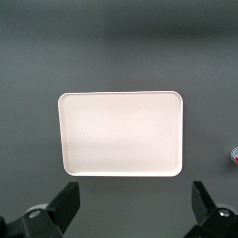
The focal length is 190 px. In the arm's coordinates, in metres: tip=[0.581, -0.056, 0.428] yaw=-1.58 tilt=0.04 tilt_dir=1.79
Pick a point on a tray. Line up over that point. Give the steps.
Tray: at (121, 134)
Going straight down, the gripper lands at: (149, 117)
Error right in the image ≈ -0.088 m
Error up in the image ≈ -0.053 m
Image right, in the arm's axes = (cos(yaw), sin(yaw)) = (cos(-1.58), sin(-1.58)) = (-0.009, -1.000)
Image up, in the arm's axes = (-sin(yaw), cos(yaw)) = (1.000, -0.009)
Move = error right * image right + error up * image up = -0.088 * (-0.009, -1.000) + (-0.053) * (1.000, -0.009) = (-0.052, 0.088) m
Target = tip + move = (0.581, -0.056) + (-0.052, 0.088) = (0.529, 0.032) m
Length of the move = sqrt((-0.052)^2 + 0.088^2) = 0.102 m
Already lined up (within 0.02 m)? 0.102 >= 0.02, so no
